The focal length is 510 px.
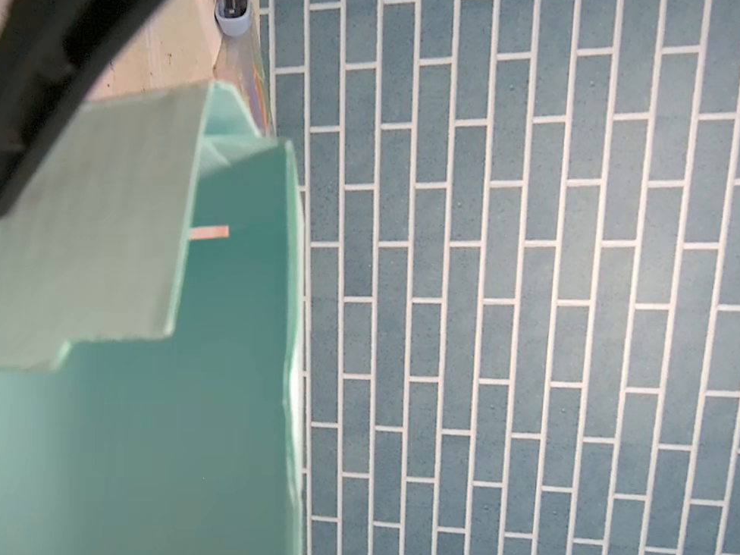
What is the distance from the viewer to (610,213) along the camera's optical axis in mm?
631

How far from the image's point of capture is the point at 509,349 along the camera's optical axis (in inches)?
25.38

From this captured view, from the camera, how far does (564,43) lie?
614 mm

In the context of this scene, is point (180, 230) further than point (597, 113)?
No

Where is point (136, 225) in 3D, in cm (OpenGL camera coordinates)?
(-3.6, 0.7, -7.5)

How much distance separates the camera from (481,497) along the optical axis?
26.13 inches

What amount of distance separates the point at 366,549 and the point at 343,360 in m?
0.245

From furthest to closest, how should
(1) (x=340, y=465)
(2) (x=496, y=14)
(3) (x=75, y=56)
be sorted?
(1) (x=340, y=465), (2) (x=496, y=14), (3) (x=75, y=56)

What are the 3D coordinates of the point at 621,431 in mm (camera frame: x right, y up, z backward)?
(289, -174, -654)

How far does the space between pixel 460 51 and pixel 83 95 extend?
1.983 feet

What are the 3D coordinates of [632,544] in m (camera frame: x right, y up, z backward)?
(0.315, -0.309, -0.669)

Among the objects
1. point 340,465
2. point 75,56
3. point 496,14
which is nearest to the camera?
point 75,56

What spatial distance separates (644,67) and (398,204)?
11.10 inches

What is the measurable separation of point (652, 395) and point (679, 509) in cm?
13.8

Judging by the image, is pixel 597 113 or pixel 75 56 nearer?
pixel 75 56

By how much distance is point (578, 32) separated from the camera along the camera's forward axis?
614 millimetres

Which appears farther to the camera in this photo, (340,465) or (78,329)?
(340,465)

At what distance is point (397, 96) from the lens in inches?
24.34

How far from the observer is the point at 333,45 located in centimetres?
61.3

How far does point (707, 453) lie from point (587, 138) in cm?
36.8

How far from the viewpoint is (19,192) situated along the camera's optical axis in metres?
0.073

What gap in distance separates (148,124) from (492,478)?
66.2 centimetres

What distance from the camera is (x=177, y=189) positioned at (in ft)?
0.251
